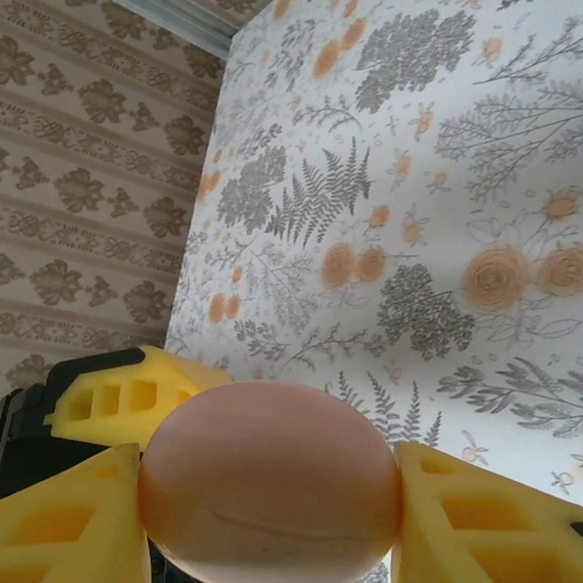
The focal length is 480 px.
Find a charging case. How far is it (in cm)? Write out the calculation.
Location: (269, 468)
Opposite edges: (140, 482), (398, 482)
Apparent size = 398 − 140 = 258 px
Actual size ≈ 4.3 cm
Distance = focal length × actual size / apparent size = 480 × 4.3 / 258 = 8.0 cm
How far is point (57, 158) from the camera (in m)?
0.689
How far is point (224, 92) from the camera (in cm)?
72.9
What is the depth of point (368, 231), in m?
0.388
